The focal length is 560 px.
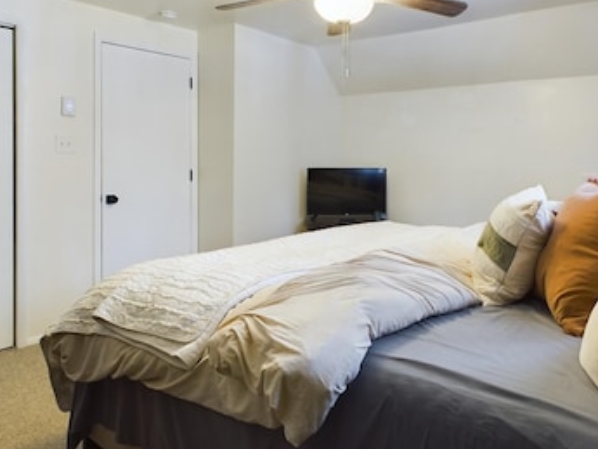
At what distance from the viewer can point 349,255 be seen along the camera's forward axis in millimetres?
2252

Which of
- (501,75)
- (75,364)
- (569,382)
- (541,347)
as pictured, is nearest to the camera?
(569,382)

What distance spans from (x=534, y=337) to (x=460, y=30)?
3.27 metres

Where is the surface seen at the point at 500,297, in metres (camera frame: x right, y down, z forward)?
(0.66, 0.24, 1.78)

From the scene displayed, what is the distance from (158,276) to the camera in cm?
198

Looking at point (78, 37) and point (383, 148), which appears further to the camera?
point (383, 148)

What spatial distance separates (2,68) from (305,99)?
234 cm

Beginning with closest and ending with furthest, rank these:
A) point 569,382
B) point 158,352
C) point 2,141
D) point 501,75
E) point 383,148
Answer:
point 569,382, point 158,352, point 2,141, point 501,75, point 383,148

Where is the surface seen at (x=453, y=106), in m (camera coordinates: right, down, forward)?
(1.28, -0.97, 4.60)

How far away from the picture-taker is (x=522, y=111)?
420 centimetres

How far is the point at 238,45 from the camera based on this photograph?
430cm

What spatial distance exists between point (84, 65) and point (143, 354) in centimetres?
275

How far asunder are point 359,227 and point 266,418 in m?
1.89

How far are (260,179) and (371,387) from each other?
11.2ft

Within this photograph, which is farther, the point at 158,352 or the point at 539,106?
the point at 539,106

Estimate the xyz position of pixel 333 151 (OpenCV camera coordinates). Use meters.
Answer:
(0.34, -0.68, 5.30)

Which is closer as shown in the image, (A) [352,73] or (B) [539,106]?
(B) [539,106]

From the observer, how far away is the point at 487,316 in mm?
1673

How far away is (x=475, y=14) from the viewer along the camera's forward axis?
389cm

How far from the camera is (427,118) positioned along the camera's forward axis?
4762 mm

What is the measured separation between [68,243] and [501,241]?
3.05m

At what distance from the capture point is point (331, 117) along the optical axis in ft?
17.3

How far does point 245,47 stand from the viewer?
436 cm
